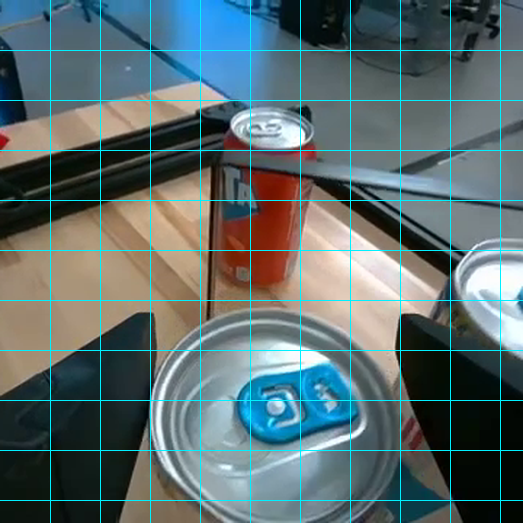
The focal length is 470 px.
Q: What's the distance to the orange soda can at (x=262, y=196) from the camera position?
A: Roughly 12.1in.
